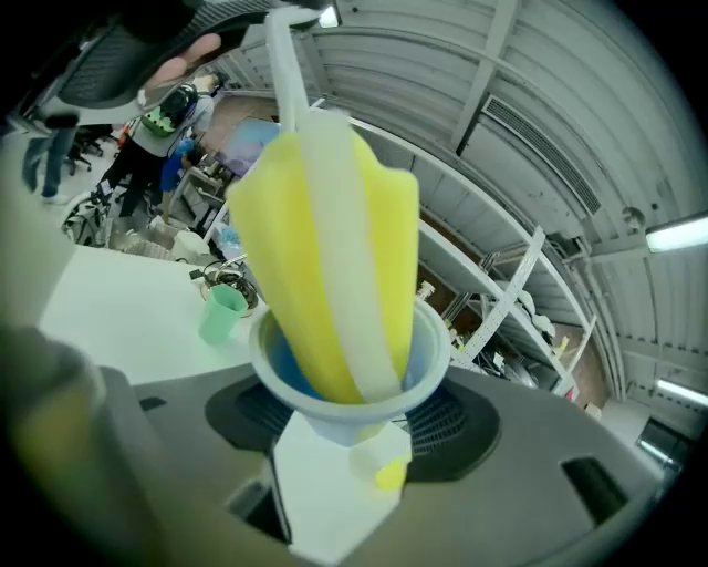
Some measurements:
Along the camera's viewing axis, point <201, 228> is 5.7 feet out.
Point <383, 146> lies at roughly 3.5 feet from the camera.
The picture puts point <227, 350> at a depth of 0.8 feet.
Along the camera's viewing axis, point <492, 186> is 4.2 feet out.
The range from the camera to point <443, 309> is 4.8 feet.
From the camera's viewpoint, the closer of point <434, 277> and point <495, 287> is point <495, 287>.
